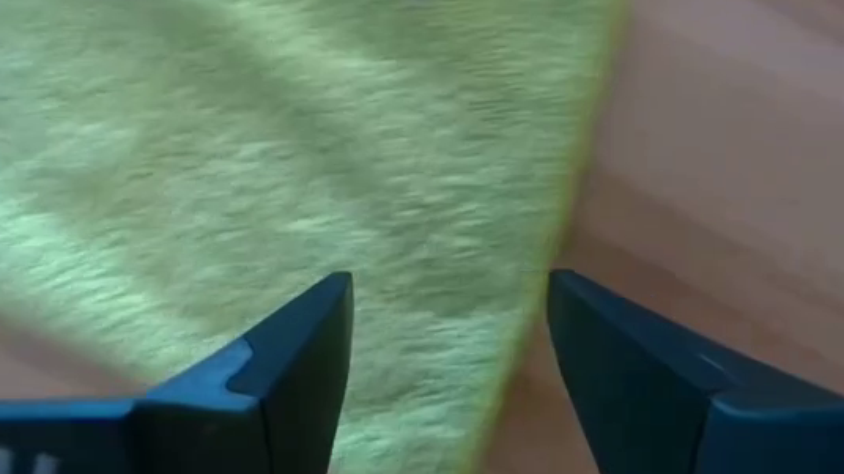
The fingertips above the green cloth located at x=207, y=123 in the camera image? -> No.
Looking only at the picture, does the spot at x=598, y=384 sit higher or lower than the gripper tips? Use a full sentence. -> The spot at x=598, y=384 is lower in the picture.
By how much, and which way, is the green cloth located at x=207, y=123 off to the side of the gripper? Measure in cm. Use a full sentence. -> Lining my fingers up with the green cloth located at x=207, y=123 takes a sideways move of 6.6 cm to the left.
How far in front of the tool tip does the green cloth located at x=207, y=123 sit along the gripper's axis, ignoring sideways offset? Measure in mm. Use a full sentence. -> Along where the gripper points, the separation between its tips and the green cloth located at x=207, y=123 is 48 mm.
